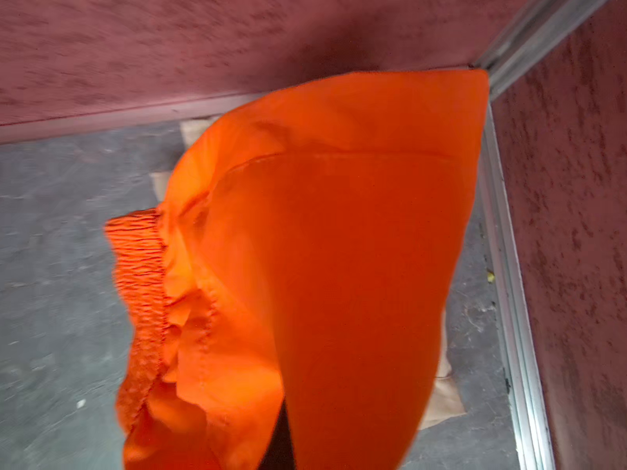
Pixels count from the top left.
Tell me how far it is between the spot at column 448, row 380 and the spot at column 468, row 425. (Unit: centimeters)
6.7
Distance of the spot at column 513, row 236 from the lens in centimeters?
33.5
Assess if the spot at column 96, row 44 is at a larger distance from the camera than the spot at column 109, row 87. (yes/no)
no
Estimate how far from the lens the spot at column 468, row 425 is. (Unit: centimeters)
28.5
